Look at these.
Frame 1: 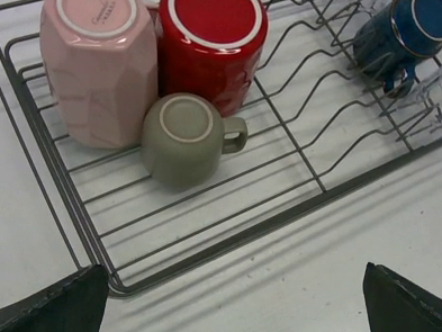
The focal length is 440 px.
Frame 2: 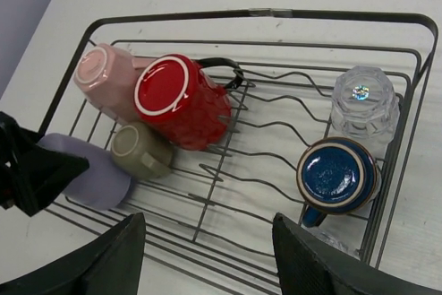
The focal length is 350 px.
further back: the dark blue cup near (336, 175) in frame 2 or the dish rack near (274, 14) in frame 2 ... the dish rack
